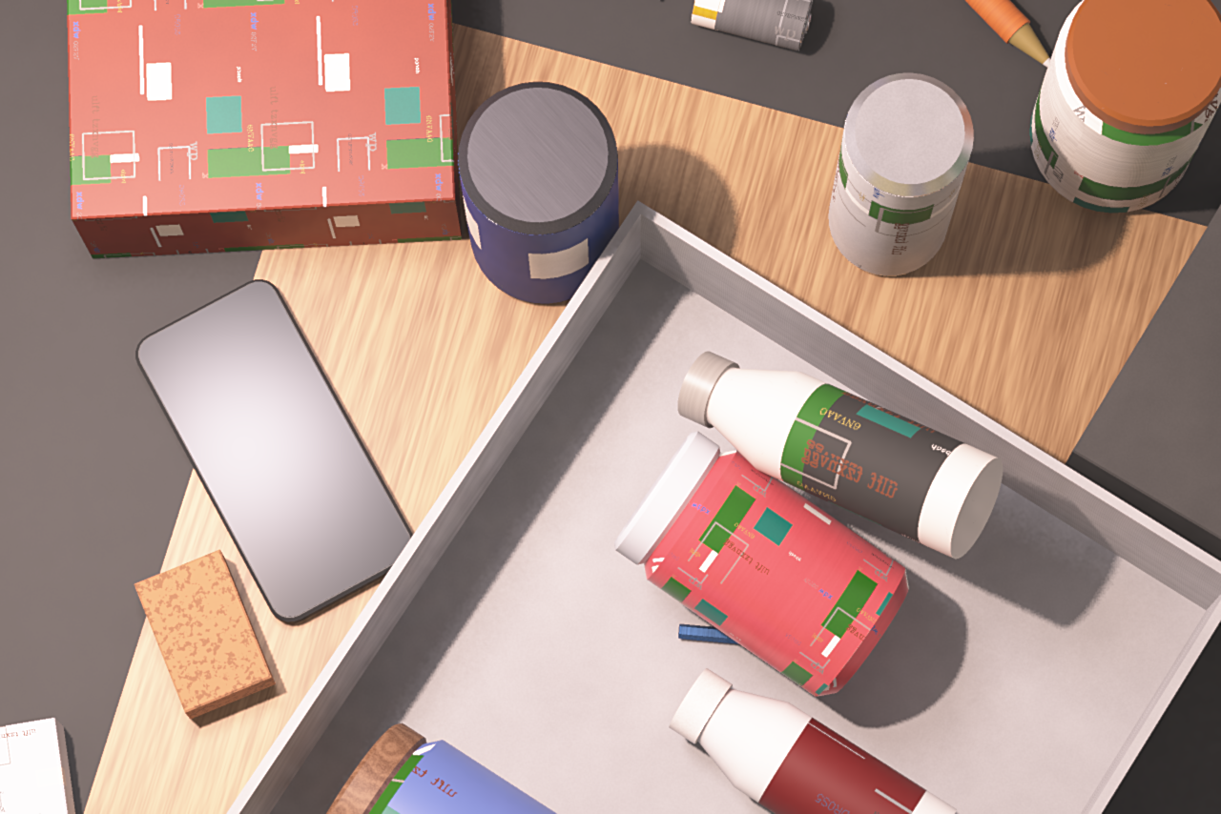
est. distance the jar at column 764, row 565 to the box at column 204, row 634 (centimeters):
25
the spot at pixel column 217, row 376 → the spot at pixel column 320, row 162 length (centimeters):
11
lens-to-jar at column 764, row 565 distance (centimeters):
152
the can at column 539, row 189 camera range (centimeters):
151
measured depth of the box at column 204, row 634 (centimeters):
158
